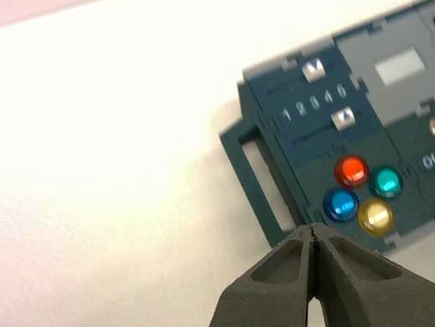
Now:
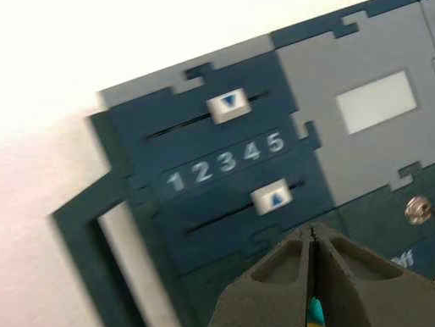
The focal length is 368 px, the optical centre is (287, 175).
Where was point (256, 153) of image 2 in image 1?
[330, 96]
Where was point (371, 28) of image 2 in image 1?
[390, 27]
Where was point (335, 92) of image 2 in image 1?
[373, 62]
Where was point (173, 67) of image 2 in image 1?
[280, 55]
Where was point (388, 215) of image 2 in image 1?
[418, 130]
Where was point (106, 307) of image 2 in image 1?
[251, 187]
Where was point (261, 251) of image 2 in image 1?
[339, 153]
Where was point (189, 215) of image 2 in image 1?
[295, 133]
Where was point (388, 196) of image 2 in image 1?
[415, 119]
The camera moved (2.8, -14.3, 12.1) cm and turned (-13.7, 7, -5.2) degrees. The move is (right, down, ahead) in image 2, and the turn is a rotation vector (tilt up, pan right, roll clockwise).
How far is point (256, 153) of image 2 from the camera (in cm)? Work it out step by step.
Match in image 1: (330, 96)
Lens distortion: small
Without the rotation = (330, 96) rotated by (13.7, -7, 5.2) degrees = (298, 1)
Shift in y = 1 − 153 = -152 px
Pixels from centre = 1 − 175 = -174 px
Depth = (focal length × move down − pixels from centre × move ahead) ÷ shift = (368 × (-14.3) − (-174) × 12.1) ÷ (-152) = (-5262.4 − (-2105.4)) ÷ (-152) = -3157 ÷ (-152) = 20.8 cm
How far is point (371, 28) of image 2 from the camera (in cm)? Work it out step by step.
Match in image 1: (390, 27)
Lens distortion: small
Without the rotation = (390, 27) rotated by (13.7, -7, 5.2) degrees = (372, -72)
Shift in y = -72 − 28 = -100 px
Pixels from centre = -72 − 175 = -247 px
Depth = (focal length × move down − pixels from centre × move ahead) ÷ shift = (368 × (-14.3) − (-247) × 12.1) ÷ (-100) = (-5262.4 − (-2988.7)) ÷ (-100) = -2273.7 ÷ (-100) = 22.7 cm
